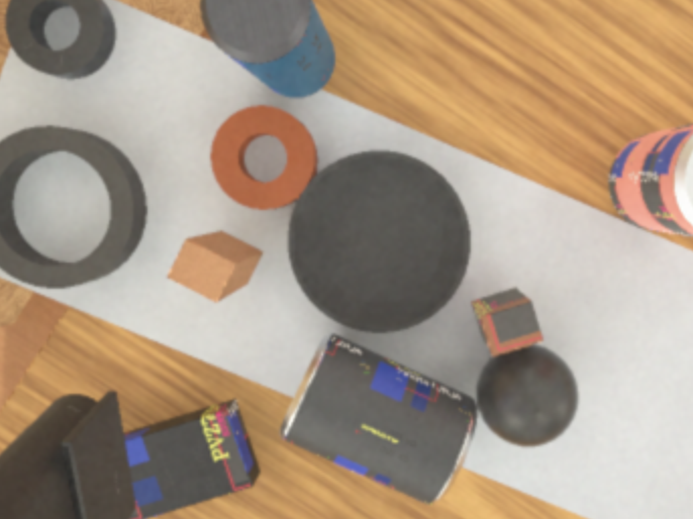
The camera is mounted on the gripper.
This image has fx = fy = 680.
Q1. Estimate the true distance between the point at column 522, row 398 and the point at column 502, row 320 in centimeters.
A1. 5.0

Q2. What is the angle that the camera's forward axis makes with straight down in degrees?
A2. 7

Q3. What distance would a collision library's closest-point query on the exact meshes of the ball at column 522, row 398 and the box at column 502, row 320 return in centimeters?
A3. 0.5

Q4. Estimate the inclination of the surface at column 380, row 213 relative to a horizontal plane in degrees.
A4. 0

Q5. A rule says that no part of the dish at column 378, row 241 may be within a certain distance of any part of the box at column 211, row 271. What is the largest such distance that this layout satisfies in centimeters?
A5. 2.0

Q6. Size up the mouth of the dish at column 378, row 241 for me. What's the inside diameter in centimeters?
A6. 11.4

